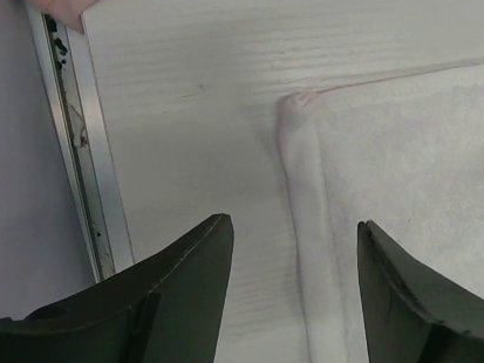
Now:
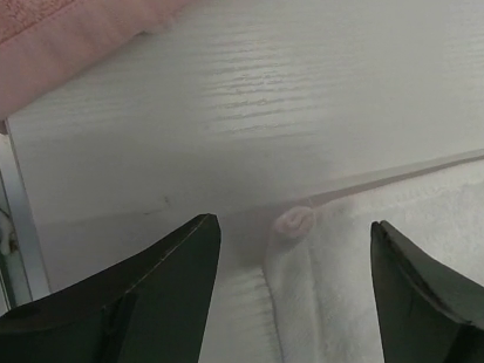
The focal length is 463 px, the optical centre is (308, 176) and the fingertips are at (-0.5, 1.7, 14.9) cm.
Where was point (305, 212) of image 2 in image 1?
[311, 95]
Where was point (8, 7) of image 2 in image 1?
out of view
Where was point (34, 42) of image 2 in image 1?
out of view
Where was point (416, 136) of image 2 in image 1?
[412, 40]
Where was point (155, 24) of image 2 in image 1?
out of view
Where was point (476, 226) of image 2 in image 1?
[467, 124]
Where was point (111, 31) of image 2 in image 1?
out of view
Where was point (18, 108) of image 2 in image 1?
[91, 4]
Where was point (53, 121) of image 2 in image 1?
[117, 17]
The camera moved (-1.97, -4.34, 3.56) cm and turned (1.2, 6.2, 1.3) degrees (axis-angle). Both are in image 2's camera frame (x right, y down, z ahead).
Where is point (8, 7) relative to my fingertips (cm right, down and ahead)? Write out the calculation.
Same point in image 1: out of view, so can't triangulate
Depth ≈ 13.0 cm
Right of the camera = (x − centre x) × depth ÷ focal length = (8 − 308) × 13.0 ÷ 463 = -8.4 cm
Down from the camera = (y − centre y) × depth ÷ focal length = (7 − 176) × 13.0 ÷ 463 = -4.7 cm
From the fingertips = (right, down, depth) − fingertips = (-8.4, -4.7, 13.0) − (-0.5, 1.7, 14.9) = (-7.9, -6.4, -1.9) cm
Between the fingers? no
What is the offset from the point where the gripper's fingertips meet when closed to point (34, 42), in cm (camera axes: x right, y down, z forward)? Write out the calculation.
Same point in image 1: out of view, so can't triangulate
Depth ≈ 13.4 cm
Right of the camera = (x − centre x) × depth ÷ focal length = (34 − 308) × 13.4 ÷ 463 = -7.9 cm
Down from the camera = (y − centre y) × depth ÷ focal length = (42 − 176) × 13.4 ÷ 463 = -3.9 cm
From the fingertips = (right, down, depth) − fingertips = (-7.9, -3.9, 13.4) − (-0.5, 1.7, 14.9) = (-7.4, -5.6, -1.5) cm
Between the fingers? no
